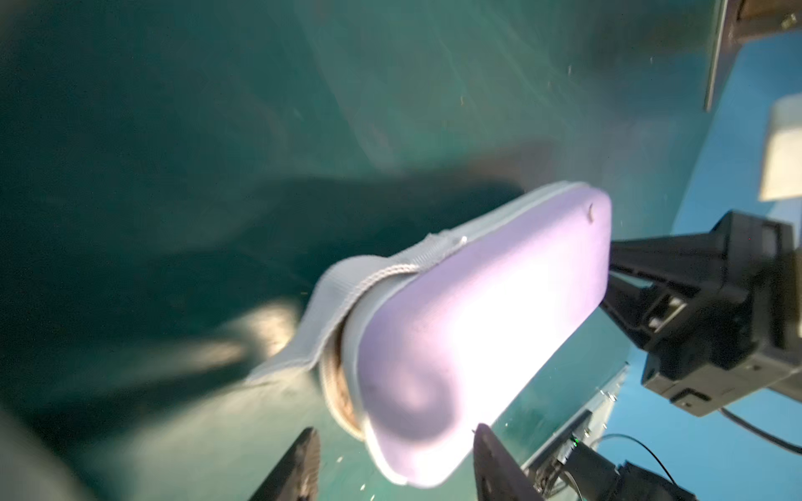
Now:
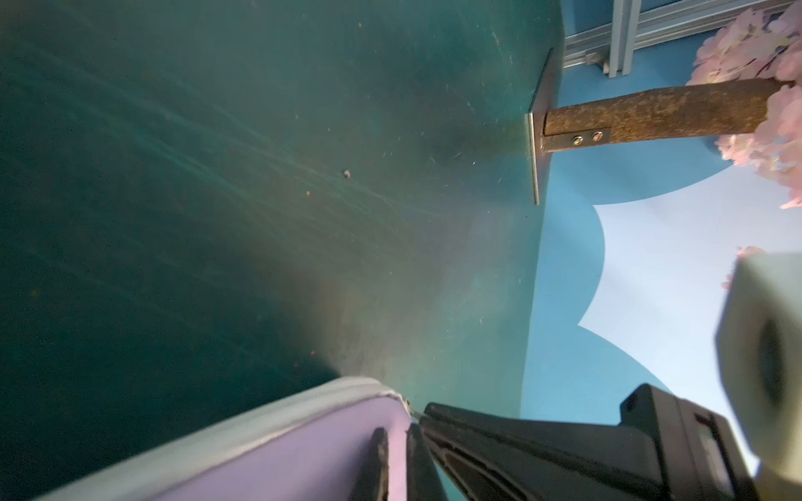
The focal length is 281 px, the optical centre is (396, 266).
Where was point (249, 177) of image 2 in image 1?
[533, 66]
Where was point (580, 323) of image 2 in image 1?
hidden
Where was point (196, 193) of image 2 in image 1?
[516, 74]
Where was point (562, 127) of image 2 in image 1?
[768, 6]
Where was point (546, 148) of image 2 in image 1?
[737, 36]
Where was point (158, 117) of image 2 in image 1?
[515, 31]
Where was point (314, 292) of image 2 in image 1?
[540, 147]
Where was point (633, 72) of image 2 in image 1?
out of view
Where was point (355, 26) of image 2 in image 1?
out of view
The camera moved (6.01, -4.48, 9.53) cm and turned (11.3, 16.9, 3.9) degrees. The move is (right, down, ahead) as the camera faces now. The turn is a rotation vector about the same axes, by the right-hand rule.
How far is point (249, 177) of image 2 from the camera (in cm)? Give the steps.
Match in image 1: (533, 66)
Lens distortion: small, but non-square pixels can throw off triangulation
Depth ≈ 8.1 cm
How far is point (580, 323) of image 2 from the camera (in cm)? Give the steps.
Match in image 1: hidden, so can't triangulate
Depth ≈ 51.4 cm
